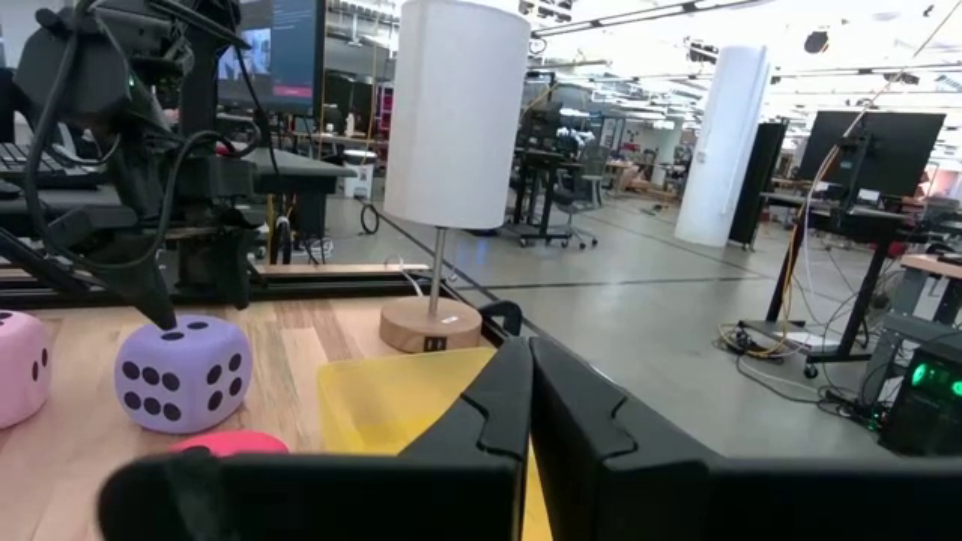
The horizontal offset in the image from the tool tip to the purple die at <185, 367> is 10.1 inches to the left.
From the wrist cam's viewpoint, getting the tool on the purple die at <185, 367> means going down.
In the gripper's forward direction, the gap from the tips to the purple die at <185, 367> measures 9.9 inches.
